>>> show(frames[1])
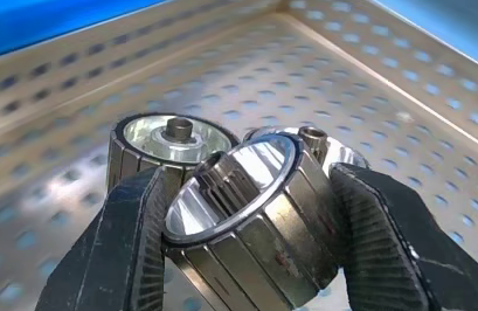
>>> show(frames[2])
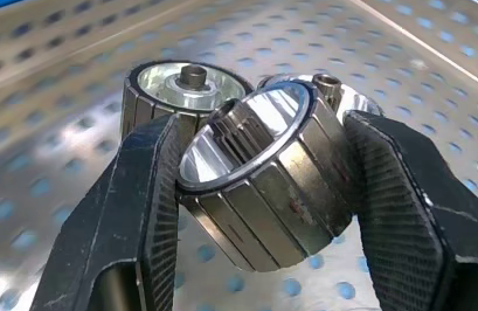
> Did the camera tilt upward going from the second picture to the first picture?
Yes
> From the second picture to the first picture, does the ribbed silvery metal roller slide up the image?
No
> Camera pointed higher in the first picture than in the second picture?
Yes
